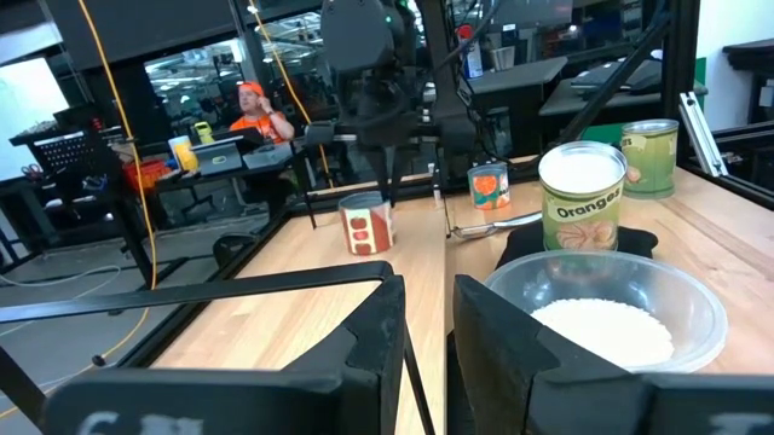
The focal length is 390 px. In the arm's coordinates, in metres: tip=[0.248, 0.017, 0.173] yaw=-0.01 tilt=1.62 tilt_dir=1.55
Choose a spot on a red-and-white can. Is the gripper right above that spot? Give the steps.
Red-and-white can: pixel (364, 209)
Spot straight below the gripper: below the image
Error right in the image: about -0.054 m
Error up in the image: about 0.343 m
Image right, in the arm's axes = (cos(yaw), sin(yaw)) = (cos(-0.01), sin(-0.01)) = (1.000, -0.010)
Image up, in the arm's axes = (-sin(yaw), cos(yaw)) = (0.010, 1.000)
Move = error right * image right + error up * image up = -0.054 * (1.000, -0.010) + 0.343 * (0.010, 1.000) = (-0.051, 0.344) m
Target = tip + move = (0.248, 0.017) + (-0.051, 0.344) = (0.197, 0.361) m
Length of the move = sqrt((-0.051)^2 + 0.344^2) = 0.348 m
Lined up (within 0.02 m)? 0.348 >= 0.02, so no
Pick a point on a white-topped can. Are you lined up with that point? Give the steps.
White-topped can: pixel (582, 169)
Spot straight below the gripper: below the image
Error right in the image: about 0.147 m
Error up in the image: about 0.227 m
Image right, in the arm's axes = (cos(yaw), sin(yaw)) = (cos(-0.01), sin(-0.01)) = (1.000, -0.010)
Image up, in the arm's axes = (-sin(yaw), cos(yaw)) = (0.010, 1.000)
Move = error right * image right + error up * image up = 0.147 * (1.000, -0.010) + 0.227 * (0.010, 1.000) = (0.149, 0.226) m
Target = tip + move = (0.248, 0.017) + (0.149, 0.226) = (0.397, 0.243) m
Length of the move = sqrt(0.149^2 + 0.226^2) = 0.271 m
Lined up (within 0.02 m)? 0.271 >= 0.02, so no
